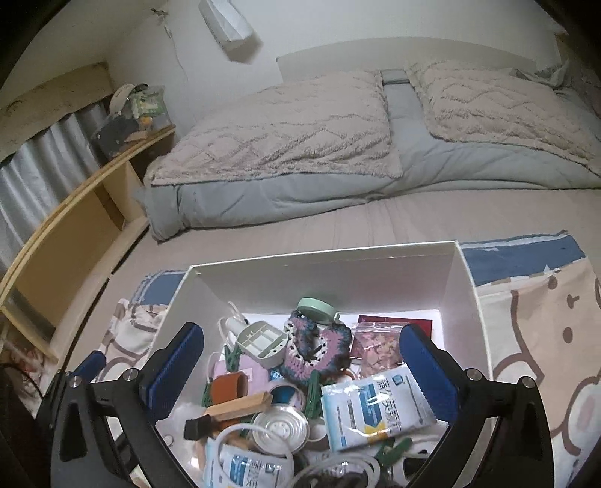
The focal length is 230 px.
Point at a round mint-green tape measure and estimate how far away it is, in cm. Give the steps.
Location: (315, 309)
Edges: (298, 302), (334, 318)
Apparent size = sqrt((334 - 298)^2 + (318 - 302)^2) = 39 px
Real size: about 4.7 cm
Depth = focal length * real size / apparent size = 230 * 4.7 / 39 = 27.7 cm
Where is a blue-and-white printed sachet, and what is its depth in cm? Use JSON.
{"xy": [375, 409], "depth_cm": 16.3}
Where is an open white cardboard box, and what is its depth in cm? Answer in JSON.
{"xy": [330, 274], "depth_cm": 23.7}
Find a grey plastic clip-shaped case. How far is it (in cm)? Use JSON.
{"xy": [263, 343], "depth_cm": 25.7}
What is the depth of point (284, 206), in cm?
53.4
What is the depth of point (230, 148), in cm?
53.6
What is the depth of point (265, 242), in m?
0.505
